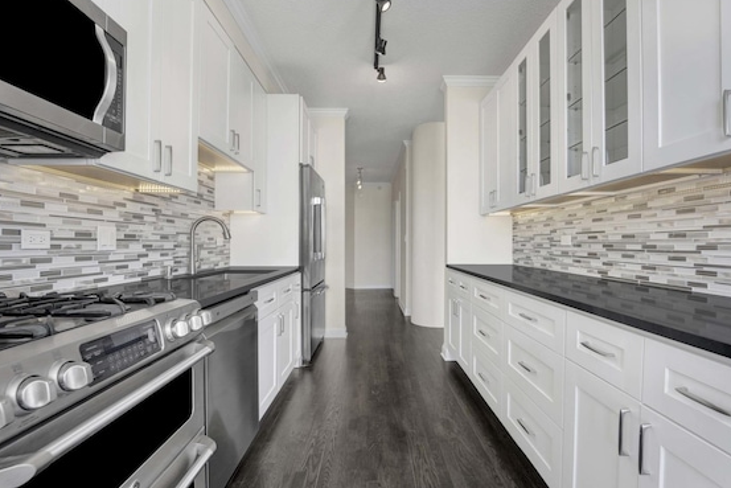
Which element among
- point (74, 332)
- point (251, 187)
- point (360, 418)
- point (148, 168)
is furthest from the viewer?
point (251, 187)

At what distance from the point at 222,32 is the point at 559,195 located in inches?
89.5

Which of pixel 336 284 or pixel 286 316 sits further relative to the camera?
pixel 336 284

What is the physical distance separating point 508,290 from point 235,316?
141 centimetres

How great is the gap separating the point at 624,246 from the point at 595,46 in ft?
3.30

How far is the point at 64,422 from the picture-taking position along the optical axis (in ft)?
2.20

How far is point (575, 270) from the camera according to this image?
215cm

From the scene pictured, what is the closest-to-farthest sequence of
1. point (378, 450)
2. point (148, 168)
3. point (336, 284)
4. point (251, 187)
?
point (148, 168), point (378, 450), point (251, 187), point (336, 284)

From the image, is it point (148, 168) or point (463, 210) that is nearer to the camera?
point (148, 168)

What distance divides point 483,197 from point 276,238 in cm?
195

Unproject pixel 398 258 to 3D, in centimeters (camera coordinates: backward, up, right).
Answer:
(-688, -30, 69)

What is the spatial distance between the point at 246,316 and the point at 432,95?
3.20 m

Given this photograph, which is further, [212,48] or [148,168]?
[212,48]

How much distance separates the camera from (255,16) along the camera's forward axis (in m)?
2.53

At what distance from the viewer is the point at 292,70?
129 inches

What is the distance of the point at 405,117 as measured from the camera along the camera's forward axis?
173 inches

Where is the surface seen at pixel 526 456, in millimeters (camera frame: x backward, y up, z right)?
(-1683, -1079, 820)

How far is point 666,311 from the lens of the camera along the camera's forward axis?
40.2 inches

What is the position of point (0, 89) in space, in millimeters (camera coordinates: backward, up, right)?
(-798, 355, -835)

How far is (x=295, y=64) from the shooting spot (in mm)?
3169

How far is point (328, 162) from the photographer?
4144 mm

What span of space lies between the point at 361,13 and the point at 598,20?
157 centimetres

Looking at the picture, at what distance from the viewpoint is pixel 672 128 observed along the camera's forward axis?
3.75 ft
